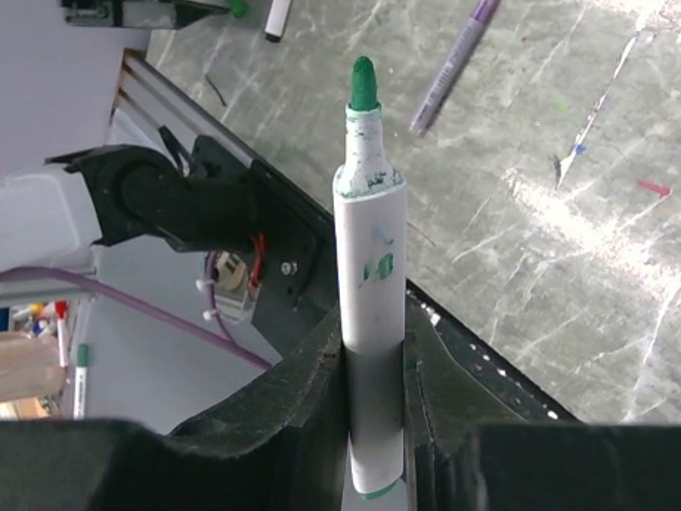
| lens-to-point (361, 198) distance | 10 centimeters. |
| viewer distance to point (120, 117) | 70 centimeters. |
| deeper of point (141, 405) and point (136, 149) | Point (141, 405). |
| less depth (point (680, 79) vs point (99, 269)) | Point (680, 79). |
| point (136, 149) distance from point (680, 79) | 35 centimeters. |
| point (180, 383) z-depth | 63 centimeters. |
